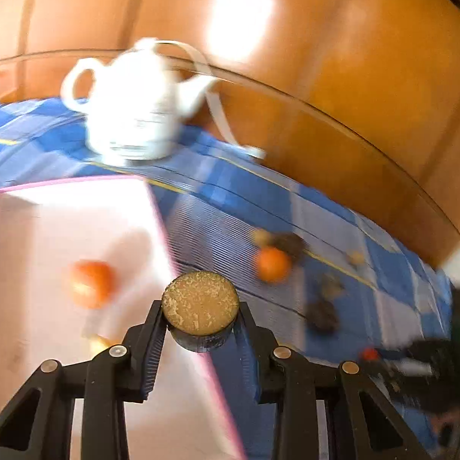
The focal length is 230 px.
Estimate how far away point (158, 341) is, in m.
0.089
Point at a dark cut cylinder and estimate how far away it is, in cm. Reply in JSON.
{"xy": [199, 304], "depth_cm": 10.3}
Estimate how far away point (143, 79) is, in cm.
24.3
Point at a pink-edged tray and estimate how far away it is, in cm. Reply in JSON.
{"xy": [22, 319], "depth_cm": 14.6}
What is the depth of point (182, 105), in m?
0.299
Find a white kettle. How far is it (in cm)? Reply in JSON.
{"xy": [136, 106], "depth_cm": 25.8}
